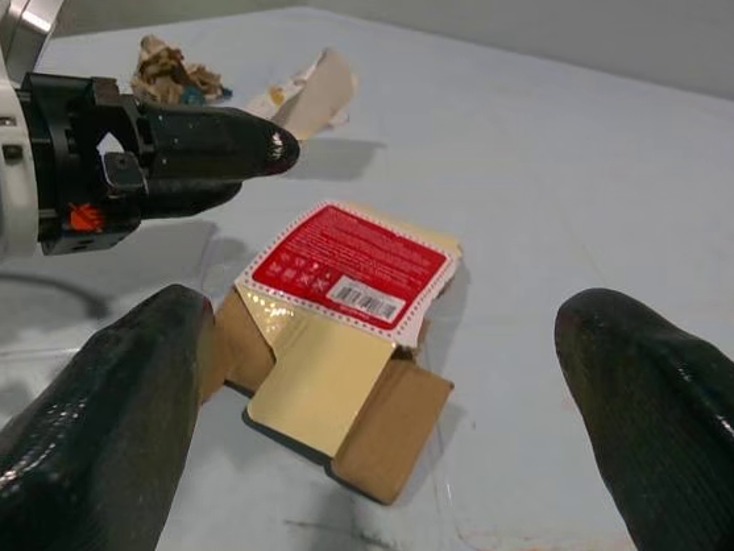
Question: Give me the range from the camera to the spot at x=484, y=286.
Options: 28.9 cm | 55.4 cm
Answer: 28.9 cm

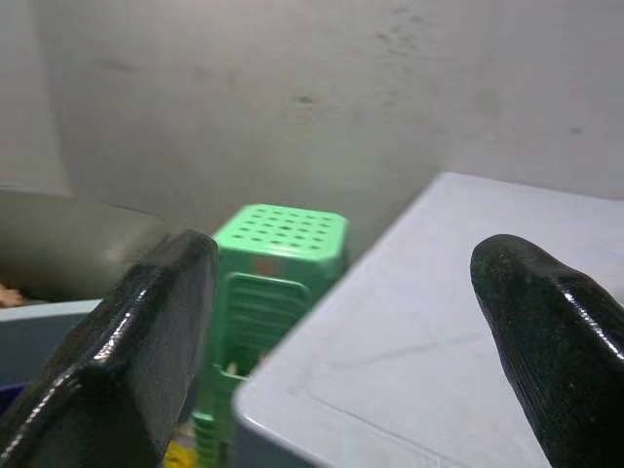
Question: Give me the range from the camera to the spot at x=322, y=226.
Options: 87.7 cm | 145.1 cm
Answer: 87.7 cm

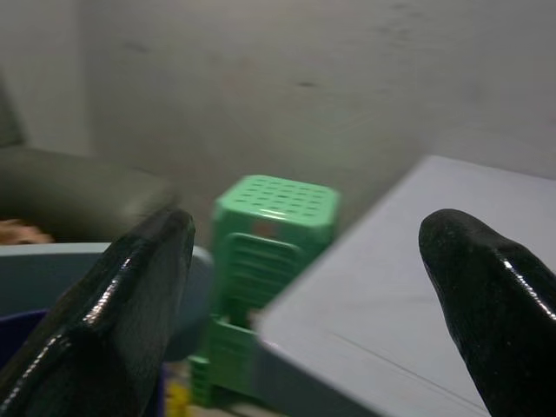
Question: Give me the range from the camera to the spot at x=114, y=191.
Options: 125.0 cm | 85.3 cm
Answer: 85.3 cm

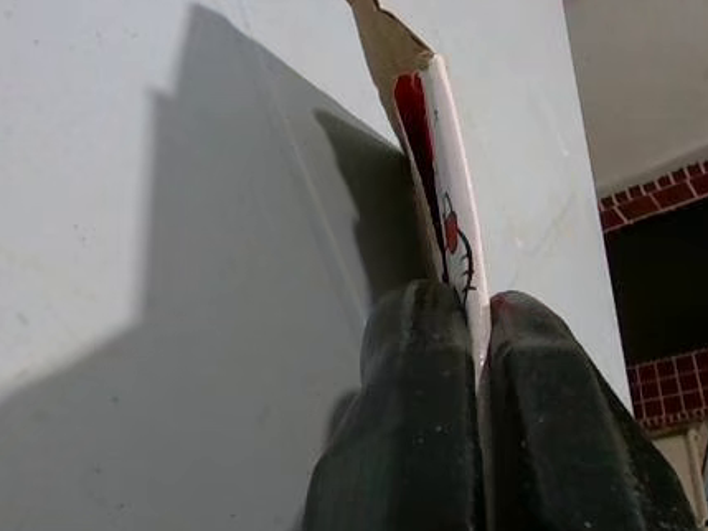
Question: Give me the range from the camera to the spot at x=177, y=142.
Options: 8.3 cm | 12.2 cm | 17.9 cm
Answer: 12.2 cm

